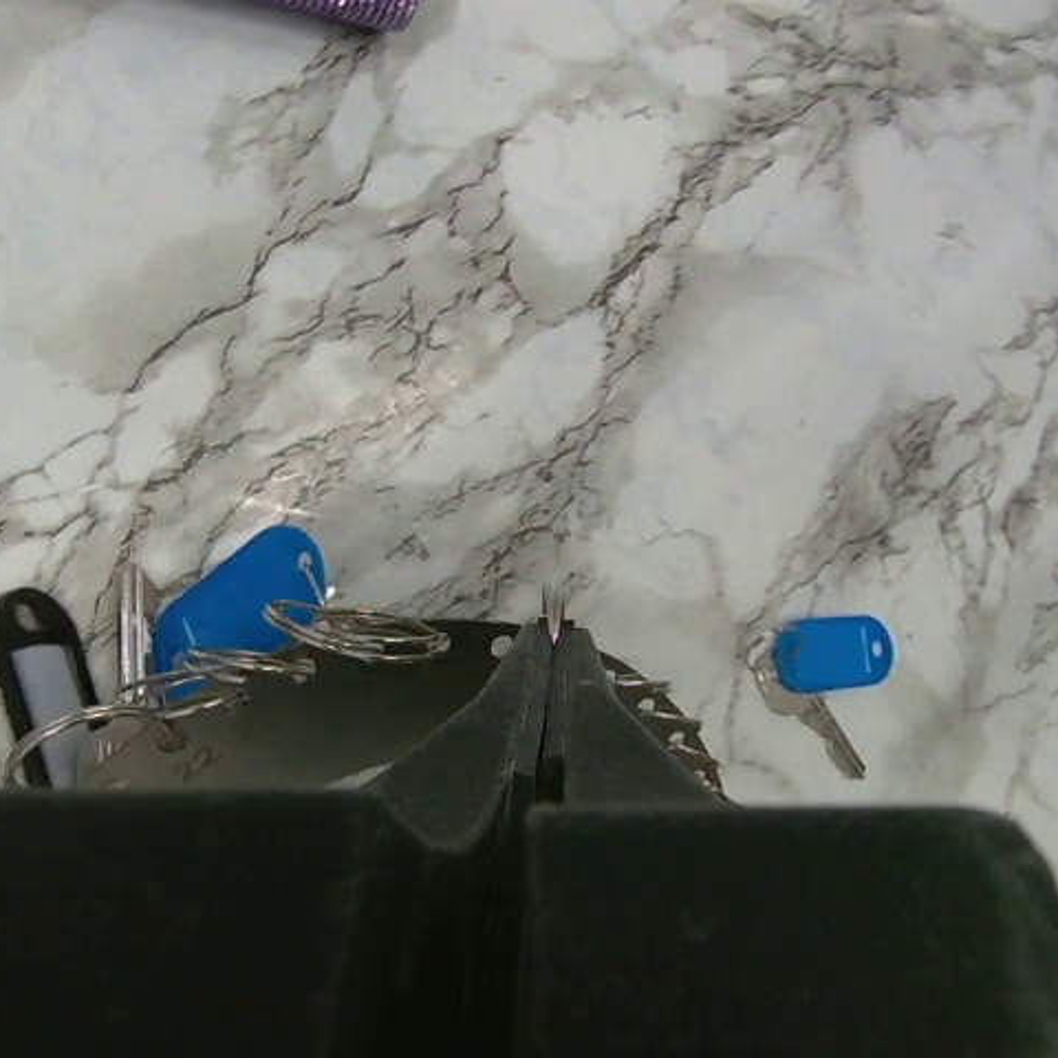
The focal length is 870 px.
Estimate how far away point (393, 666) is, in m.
0.196
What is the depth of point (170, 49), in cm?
20.0
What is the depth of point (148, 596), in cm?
18.3
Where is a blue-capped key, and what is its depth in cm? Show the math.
Location: (821, 655)
Edge pixels: (831, 619), (835, 691)
Size in the image = sqrt((835 - 831)^2 + (691 - 619)^2) = 72 px
Real size: about 2.2 cm
Distance = focal length * real size / size in the image = 870 * 2.2 / 72 = 26.6 cm
